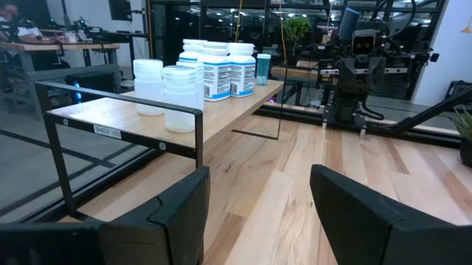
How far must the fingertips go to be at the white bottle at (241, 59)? Roughly 29.3 centimetres.
